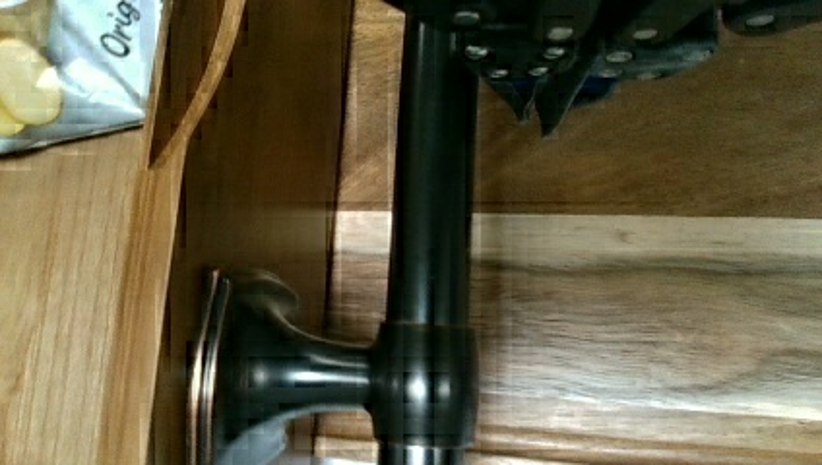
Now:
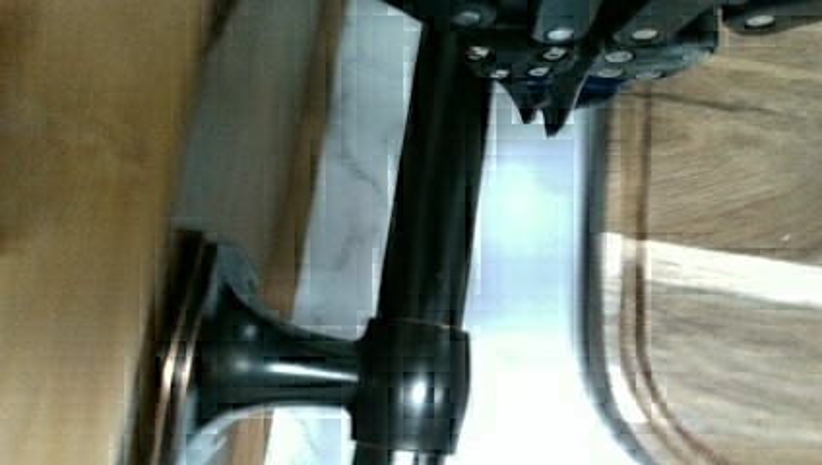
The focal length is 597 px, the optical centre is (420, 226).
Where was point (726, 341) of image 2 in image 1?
hidden
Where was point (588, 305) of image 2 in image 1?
hidden
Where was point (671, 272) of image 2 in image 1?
hidden
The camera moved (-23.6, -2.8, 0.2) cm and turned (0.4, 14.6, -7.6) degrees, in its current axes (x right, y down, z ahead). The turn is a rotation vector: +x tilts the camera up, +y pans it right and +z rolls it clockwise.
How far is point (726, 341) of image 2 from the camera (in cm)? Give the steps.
In image 1: hidden, so can't triangulate
Estimated depth ~ 20.7 cm
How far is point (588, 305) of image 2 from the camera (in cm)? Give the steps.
In image 1: hidden, so can't triangulate
Estimated depth ~ 21.4 cm
